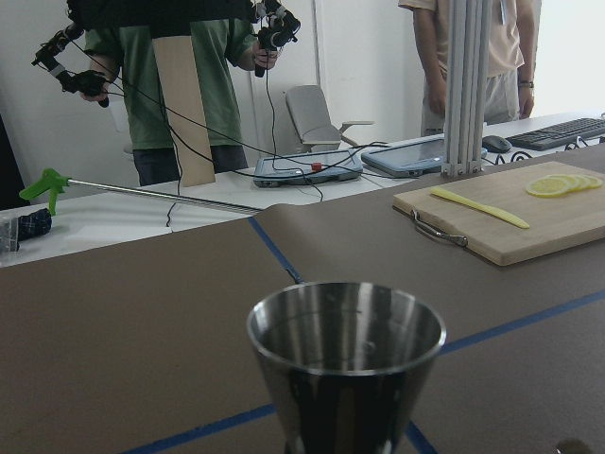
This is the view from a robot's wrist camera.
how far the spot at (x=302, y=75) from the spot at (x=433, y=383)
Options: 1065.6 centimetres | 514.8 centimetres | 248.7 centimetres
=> 248.7 centimetres
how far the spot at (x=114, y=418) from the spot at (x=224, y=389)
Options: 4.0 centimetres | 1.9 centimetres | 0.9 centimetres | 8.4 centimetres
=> 8.4 centimetres
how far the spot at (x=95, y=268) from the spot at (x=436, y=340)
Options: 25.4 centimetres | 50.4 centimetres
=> 50.4 centimetres
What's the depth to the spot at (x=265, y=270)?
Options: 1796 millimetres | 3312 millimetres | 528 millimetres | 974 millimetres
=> 528 millimetres
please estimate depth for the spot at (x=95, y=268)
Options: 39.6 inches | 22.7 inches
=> 22.7 inches
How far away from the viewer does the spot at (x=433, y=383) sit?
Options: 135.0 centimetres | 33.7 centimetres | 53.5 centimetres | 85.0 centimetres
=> 33.7 centimetres
